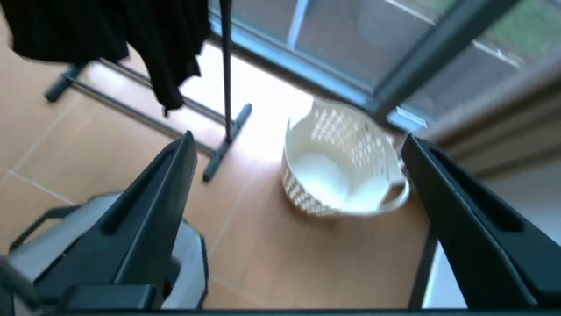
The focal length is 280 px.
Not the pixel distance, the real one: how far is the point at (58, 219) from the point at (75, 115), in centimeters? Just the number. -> 48.4
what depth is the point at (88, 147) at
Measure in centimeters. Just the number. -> 115.2
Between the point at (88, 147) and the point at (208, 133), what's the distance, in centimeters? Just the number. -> 48.6
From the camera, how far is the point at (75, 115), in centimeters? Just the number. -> 117.6
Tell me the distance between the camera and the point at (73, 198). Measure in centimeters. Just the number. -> 108.0
